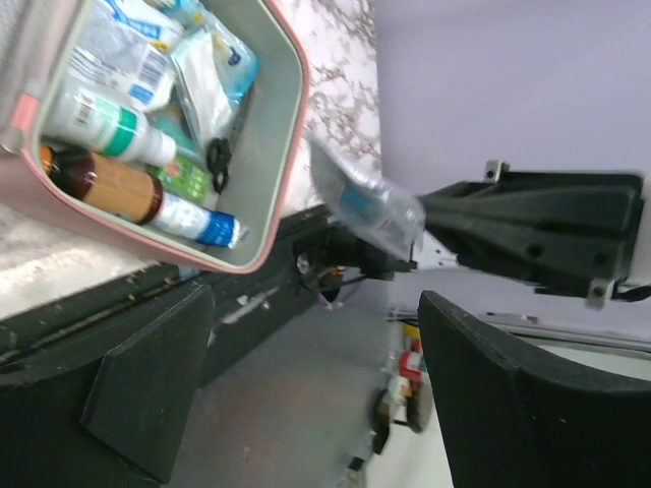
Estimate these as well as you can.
### Let me know the depth of the point at 575,235. [centimetres]
21.8cm

### I'd like to know the distance between the point at 291,233 and the point at 560,267. [centimetres]
40.6cm

### closest to cam between the point at 291,233 and the point at 229,190?
the point at 229,190

### dist the point at 85,310 to the point at 575,235, in centimetres?
36.4cm

